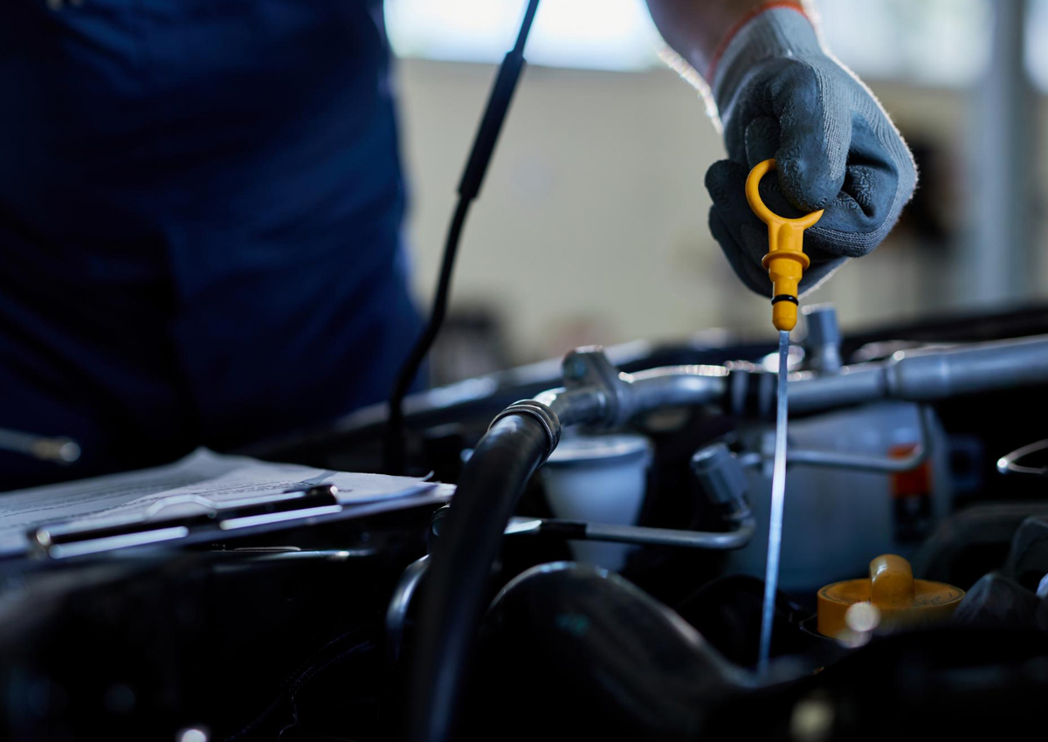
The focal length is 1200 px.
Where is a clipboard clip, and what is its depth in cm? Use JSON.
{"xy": [180, 525], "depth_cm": 50.0}
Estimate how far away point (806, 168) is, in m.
0.627
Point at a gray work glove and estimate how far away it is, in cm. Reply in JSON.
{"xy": [805, 150], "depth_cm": 62.8}
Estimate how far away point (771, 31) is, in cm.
75.9
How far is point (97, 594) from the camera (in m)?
0.434
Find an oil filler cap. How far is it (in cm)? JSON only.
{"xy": [885, 600], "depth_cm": 55.7}
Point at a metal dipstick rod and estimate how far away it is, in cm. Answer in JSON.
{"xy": [784, 323], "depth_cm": 60.7}
